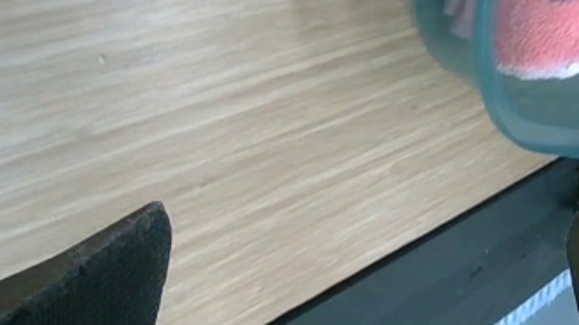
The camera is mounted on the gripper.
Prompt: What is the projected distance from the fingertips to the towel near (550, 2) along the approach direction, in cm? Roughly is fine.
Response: 17 centimetres

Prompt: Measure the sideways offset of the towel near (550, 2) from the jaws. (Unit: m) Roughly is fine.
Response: right 0.08 metres

